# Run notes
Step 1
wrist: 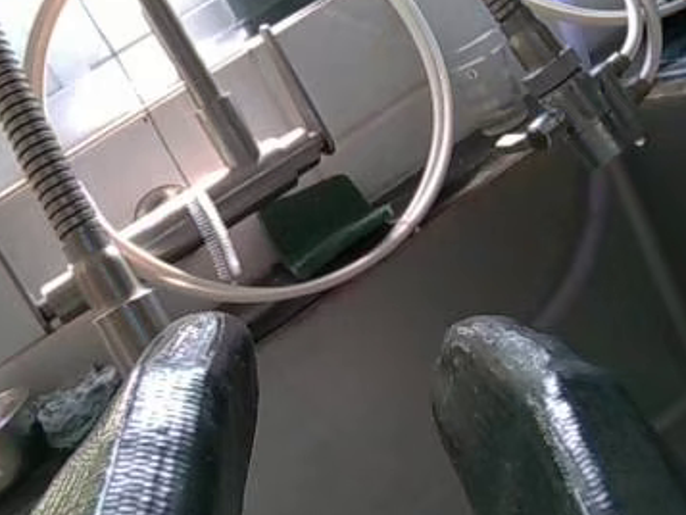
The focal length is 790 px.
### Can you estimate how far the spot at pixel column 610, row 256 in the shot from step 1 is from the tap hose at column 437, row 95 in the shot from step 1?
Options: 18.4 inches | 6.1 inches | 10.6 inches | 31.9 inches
6.1 inches

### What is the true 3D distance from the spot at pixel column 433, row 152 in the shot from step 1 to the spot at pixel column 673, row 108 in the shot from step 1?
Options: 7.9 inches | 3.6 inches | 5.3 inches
5.3 inches

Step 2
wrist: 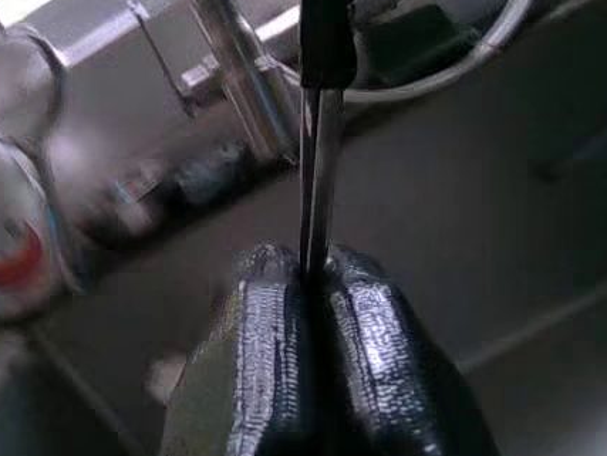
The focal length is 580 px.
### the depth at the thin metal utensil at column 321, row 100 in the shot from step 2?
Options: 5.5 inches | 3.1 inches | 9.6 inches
3.1 inches

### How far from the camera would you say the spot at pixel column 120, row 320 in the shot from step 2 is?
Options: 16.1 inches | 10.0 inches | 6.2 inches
16.1 inches

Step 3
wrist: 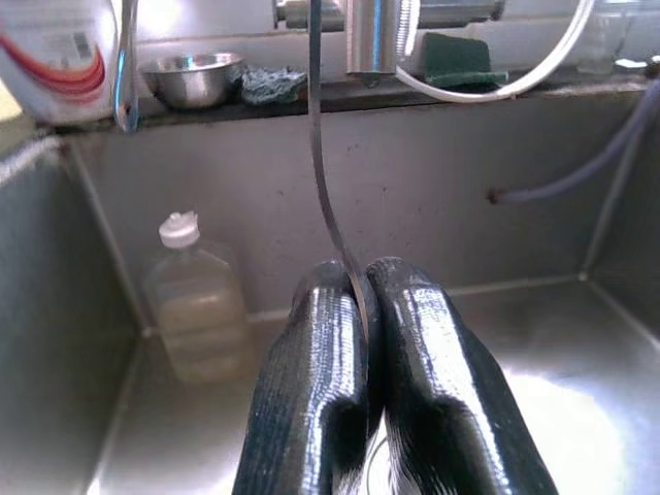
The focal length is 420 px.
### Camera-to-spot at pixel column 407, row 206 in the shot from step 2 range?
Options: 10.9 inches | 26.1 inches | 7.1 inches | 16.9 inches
16.9 inches

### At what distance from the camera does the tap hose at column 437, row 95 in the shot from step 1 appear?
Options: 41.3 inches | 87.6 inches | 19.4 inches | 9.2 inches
19.4 inches

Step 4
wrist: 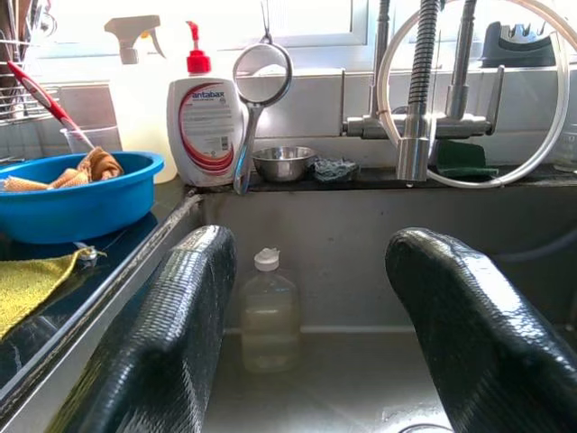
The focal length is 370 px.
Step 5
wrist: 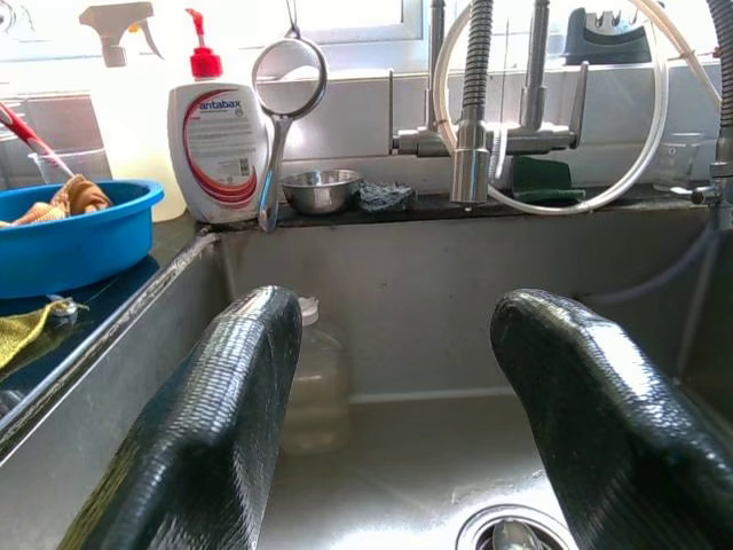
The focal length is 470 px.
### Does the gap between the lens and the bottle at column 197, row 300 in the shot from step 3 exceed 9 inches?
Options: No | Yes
Yes

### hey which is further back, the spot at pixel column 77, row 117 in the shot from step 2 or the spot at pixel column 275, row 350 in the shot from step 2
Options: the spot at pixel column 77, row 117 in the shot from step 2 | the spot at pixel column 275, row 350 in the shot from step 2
the spot at pixel column 77, row 117 in the shot from step 2

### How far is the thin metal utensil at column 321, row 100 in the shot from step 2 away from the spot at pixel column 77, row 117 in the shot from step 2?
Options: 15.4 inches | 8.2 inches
15.4 inches

